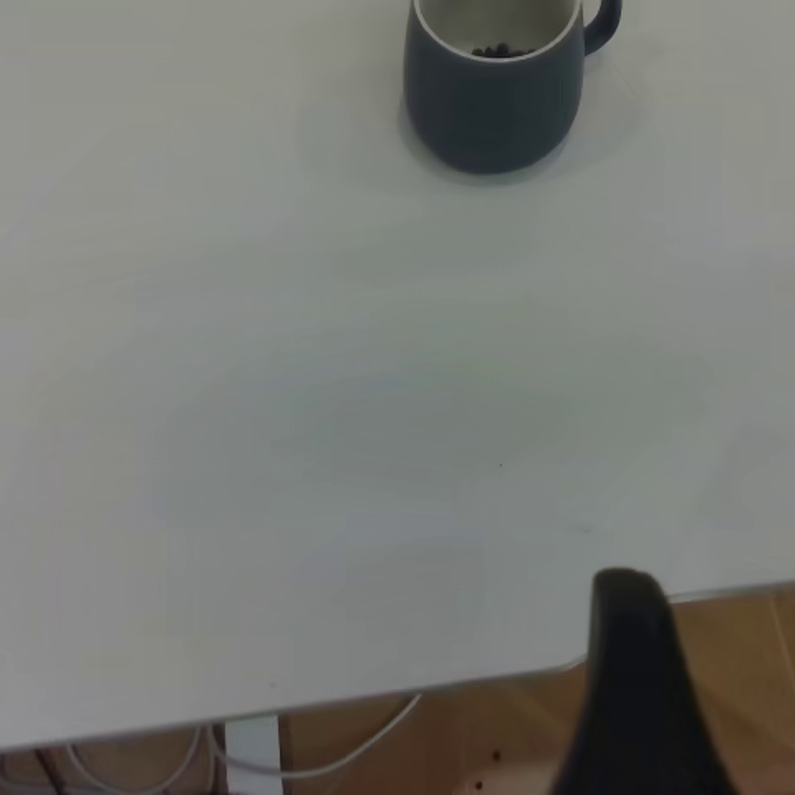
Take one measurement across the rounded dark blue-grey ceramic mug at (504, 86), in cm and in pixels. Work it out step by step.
Actual span ≈ 9.0 cm
Opposite edges: (404, 86), (580, 86)
Span in the image = 580 − 404 = 176 px
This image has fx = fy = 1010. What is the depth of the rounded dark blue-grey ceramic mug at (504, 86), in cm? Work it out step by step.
Depth = focal length × actual span / span in the image = 1010 × 9.0 / 176 = 51.6 cm
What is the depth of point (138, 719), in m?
0.437
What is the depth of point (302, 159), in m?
0.543
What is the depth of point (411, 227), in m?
0.528
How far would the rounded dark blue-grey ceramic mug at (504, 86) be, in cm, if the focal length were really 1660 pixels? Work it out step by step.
Depth = focal length × actual span / span in the image = 1660 × 9.0 / 176 = 84.9 cm
